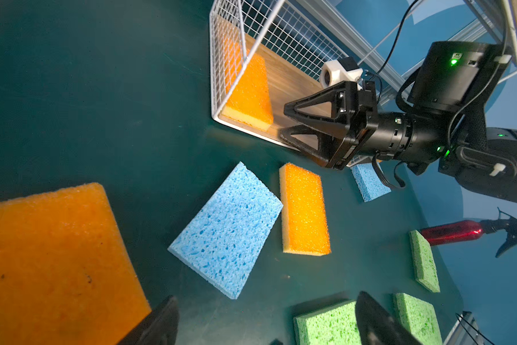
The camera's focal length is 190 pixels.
**Which way would a fan aimed from the blue sponge seen at (218,246) at the orange sponge seen at (70,296) push the air, right or left as seen by the camera?**
left

**Viewing the camera frame correctly, on which side of the gripper is the orange sponge seen at (70,296), left or right?**
left

